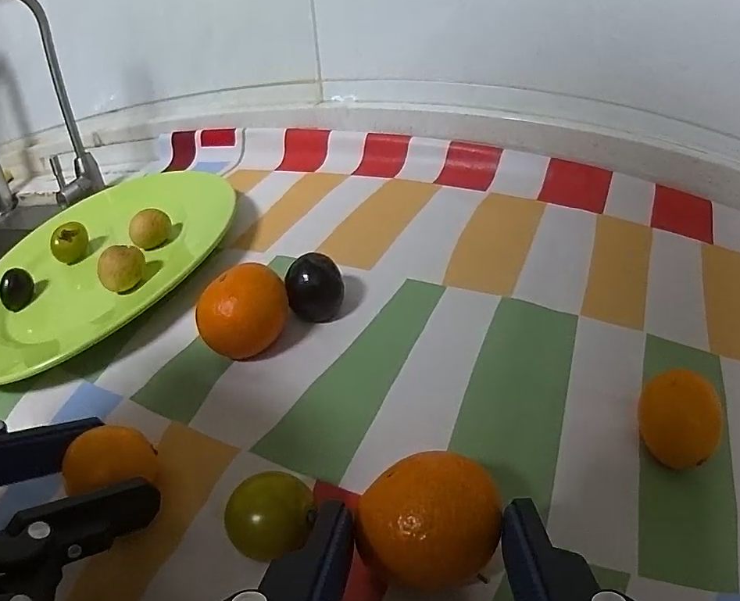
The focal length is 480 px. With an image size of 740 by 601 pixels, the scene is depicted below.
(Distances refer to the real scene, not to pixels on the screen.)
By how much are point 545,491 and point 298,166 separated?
310 millimetres

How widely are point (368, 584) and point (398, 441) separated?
0.175 feet

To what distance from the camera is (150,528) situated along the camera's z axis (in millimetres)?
143

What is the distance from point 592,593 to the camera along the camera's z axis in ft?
0.228

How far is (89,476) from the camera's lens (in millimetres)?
136

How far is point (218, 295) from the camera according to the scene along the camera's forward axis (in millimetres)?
194

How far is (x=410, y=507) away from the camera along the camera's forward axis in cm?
10.6

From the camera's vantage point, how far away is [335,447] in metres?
0.164

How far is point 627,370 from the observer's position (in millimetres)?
177

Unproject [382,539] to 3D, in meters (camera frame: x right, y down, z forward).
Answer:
(0.002, 0.057, 0.106)

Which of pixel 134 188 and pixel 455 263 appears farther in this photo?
pixel 134 188

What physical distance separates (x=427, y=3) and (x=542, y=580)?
0.343 meters

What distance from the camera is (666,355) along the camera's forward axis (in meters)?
0.181

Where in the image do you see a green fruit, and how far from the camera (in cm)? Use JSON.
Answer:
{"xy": [269, 516], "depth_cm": 12.2}

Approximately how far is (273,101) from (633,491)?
0.388 m

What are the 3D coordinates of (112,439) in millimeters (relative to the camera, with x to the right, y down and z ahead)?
(-91, 44, 145)

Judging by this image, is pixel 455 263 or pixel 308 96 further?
pixel 308 96

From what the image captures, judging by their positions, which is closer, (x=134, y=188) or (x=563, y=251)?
(x=563, y=251)
